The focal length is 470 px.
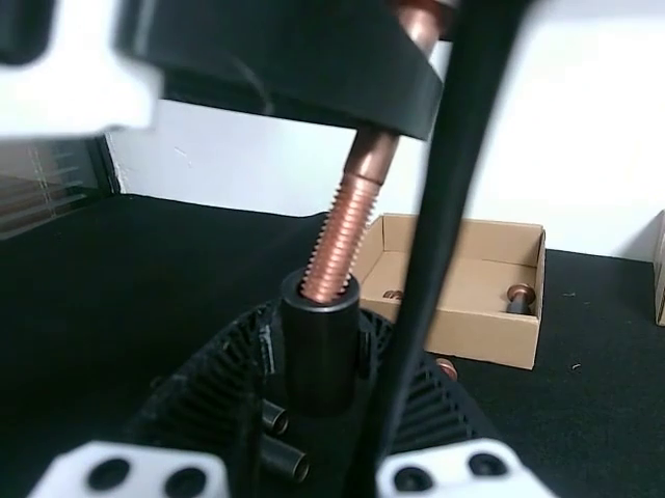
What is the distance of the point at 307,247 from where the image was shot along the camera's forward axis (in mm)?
511

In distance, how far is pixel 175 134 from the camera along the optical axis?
62.0 centimetres

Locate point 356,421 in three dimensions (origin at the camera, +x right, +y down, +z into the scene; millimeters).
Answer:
(8, 107, 290)

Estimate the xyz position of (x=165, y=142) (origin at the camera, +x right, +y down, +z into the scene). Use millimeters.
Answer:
(-240, -144, 634)

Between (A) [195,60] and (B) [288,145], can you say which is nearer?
(A) [195,60]

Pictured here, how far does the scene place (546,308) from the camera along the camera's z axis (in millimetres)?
378

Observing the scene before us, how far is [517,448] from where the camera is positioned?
0.854 ft

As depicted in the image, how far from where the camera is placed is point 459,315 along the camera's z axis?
316 millimetres

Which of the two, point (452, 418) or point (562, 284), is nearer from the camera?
point (452, 418)

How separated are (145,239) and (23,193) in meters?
0.204

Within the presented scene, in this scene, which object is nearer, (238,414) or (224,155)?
(238,414)

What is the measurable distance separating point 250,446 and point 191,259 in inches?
17.65

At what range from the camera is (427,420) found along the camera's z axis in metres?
0.086

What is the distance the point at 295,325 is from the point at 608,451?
23.0 centimetres

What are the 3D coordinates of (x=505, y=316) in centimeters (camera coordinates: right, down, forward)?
(10.5, 4.4, 30.5)

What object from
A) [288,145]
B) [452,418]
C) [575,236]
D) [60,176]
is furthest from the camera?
[60,176]

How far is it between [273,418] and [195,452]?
0.701ft

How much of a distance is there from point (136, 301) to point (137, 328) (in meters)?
0.048

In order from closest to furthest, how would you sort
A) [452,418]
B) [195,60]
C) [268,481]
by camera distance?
[195,60] → [452,418] → [268,481]

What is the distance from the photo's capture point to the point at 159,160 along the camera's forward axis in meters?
0.654

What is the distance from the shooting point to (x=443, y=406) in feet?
0.292

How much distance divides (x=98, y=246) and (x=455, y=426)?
22.63 inches

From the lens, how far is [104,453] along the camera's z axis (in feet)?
0.234
